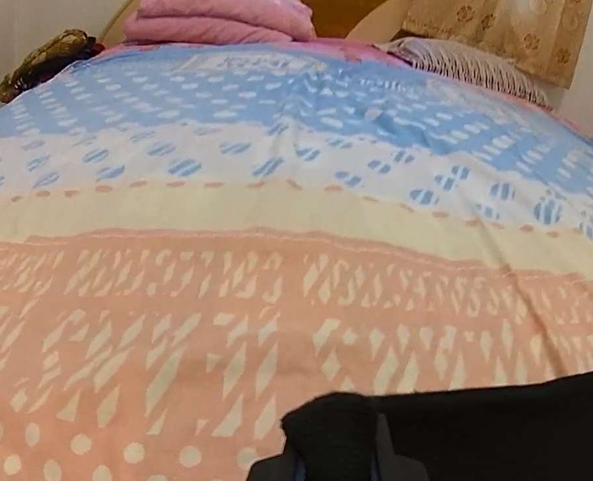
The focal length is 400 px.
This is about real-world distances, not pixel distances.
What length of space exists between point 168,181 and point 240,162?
2.40 inches

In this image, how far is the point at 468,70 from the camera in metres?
1.141

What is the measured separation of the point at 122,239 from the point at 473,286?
21.8cm

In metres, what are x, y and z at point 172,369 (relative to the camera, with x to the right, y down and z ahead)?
(-0.053, 0.052, 0.157)

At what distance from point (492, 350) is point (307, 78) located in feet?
1.905

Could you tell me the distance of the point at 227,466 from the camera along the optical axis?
124mm

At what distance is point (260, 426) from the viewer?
140 millimetres

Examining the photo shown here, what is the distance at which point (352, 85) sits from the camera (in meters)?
0.660

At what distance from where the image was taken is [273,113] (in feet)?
1.501

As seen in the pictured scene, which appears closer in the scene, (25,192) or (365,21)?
(25,192)

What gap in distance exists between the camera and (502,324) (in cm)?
20.6

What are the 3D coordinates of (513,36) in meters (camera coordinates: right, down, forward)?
(0.798, -0.857, 1.274)

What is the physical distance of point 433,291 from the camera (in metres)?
0.222

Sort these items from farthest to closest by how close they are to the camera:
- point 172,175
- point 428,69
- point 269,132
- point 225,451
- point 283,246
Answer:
1. point 428,69
2. point 269,132
3. point 172,175
4. point 283,246
5. point 225,451

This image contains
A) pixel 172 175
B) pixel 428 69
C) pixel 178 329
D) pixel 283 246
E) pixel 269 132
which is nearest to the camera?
pixel 178 329

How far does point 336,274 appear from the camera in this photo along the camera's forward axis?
0.222m

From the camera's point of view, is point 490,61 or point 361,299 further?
point 490,61

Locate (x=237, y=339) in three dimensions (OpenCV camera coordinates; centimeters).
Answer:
(-2.7, 4.3, 17.5)

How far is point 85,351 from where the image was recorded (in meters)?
0.159

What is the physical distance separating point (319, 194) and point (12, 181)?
0.890 feet

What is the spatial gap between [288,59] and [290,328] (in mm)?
748

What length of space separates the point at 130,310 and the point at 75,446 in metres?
0.075

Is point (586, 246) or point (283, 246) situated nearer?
point (283, 246)
